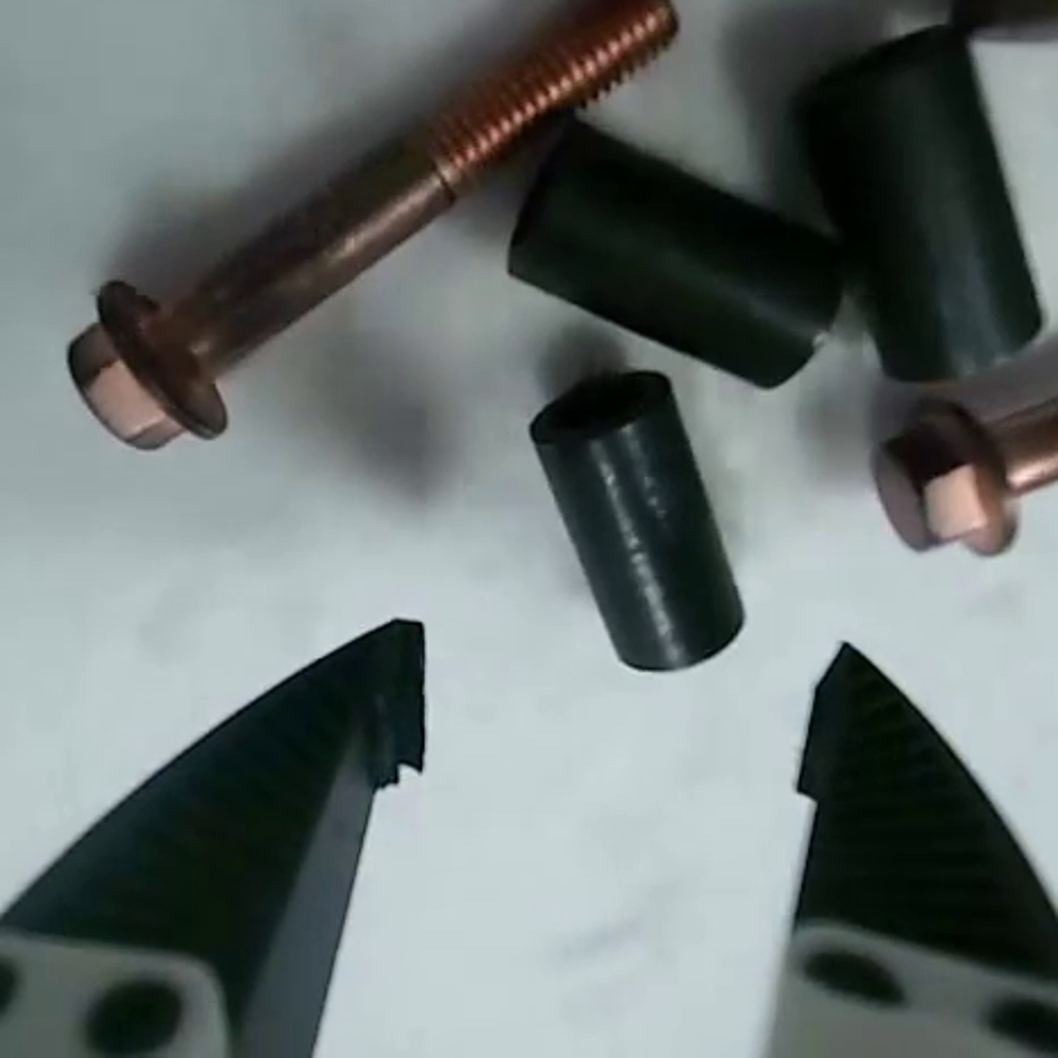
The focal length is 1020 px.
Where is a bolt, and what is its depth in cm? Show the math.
Location: (353, 207)
Edge pixels: (89, 403), (617, 82)
Span in pixels = sqrt((617 - 89)**2 + (403 - 82)**2) = 618 px
Real span ~ 6.7 cm
Depth = focal length * real span / span in pixels = 1020 * 6.7 / 618 = 11.1 cm
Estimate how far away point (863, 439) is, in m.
0.13
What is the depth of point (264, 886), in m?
0.09
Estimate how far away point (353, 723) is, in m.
0.11
